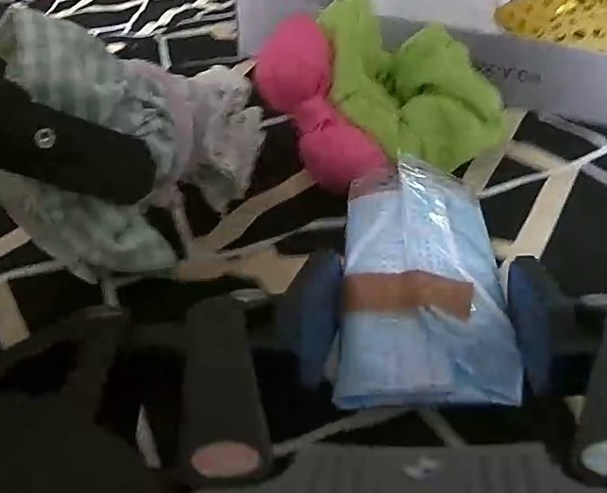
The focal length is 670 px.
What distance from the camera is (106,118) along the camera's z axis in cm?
17.8

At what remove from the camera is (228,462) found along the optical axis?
69 mm

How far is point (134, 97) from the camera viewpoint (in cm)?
18.4

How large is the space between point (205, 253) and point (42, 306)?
2.29 inches

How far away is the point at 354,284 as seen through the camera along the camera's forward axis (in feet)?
0.49

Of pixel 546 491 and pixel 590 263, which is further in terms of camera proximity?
pixel 590 263

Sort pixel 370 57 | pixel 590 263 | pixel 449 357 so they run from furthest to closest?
pixel 370 57
pixel 590 263
pixel 449 357

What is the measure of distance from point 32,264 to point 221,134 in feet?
0.27

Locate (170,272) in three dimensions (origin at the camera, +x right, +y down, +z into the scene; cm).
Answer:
(-4.4, 0.9, 21.8)

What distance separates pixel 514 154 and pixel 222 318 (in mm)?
193

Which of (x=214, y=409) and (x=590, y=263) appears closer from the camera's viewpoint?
(x=214, y=409)

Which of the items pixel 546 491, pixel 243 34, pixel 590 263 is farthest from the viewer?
pixel 243 34

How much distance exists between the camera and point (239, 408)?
79 millimetres

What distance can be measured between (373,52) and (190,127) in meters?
0.07

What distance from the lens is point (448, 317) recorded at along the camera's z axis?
0.449ft

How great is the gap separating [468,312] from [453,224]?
0.093ft

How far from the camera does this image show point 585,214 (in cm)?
22.1

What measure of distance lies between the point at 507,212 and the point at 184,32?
252mm

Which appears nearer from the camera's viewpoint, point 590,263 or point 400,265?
point 400,265

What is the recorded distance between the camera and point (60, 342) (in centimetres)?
9.5

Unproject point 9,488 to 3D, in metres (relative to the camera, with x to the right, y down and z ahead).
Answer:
(-0.031, 0.026, 0.062)

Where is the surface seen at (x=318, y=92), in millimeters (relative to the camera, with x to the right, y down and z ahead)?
(5, -52, 222)

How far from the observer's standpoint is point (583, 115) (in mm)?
272
